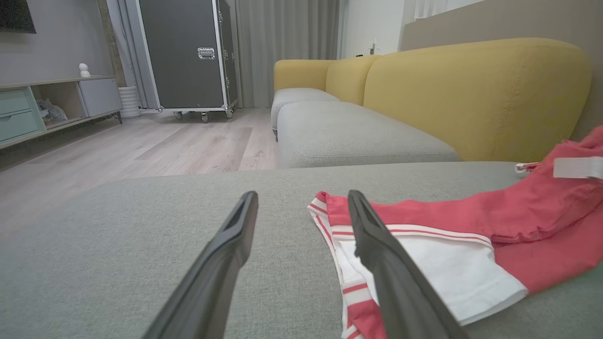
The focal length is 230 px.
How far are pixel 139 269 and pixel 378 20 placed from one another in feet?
8.14

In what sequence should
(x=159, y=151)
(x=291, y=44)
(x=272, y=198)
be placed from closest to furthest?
(x=272, y=198), (x=159, y=151), (x=291, y=44)

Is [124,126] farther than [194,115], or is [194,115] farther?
[194,115]

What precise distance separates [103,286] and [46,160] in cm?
203.2

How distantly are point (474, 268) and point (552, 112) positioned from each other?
0.74m

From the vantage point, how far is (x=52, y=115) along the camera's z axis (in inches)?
70.69

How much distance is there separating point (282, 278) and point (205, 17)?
8.628 ft

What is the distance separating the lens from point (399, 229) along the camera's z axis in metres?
0.25

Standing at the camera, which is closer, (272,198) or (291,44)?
(272,198)

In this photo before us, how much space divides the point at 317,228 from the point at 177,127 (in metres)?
2.48

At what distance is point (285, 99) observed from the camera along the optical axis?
181.5cm

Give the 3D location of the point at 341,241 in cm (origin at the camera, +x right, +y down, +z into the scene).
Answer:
(4.2, 6.6, 24.3)

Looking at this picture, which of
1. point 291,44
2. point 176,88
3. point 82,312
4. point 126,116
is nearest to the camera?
point 82,312

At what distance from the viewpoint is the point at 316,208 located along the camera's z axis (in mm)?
285

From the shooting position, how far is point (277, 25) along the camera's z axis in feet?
10.32

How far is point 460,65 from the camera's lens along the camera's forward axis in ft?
2.54

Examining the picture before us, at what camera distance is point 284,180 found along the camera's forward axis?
40.2 centimetres

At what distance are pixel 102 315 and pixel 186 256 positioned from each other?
7.9 centimetres

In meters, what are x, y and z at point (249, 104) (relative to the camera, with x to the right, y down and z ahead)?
(-0.800, -1.156, 3.528)

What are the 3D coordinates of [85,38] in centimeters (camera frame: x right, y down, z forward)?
(-230.2, -150.8, 231.2)

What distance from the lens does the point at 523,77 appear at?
591mm

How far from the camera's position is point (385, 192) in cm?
35.5

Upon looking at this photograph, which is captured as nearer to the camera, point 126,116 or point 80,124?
point 80,124
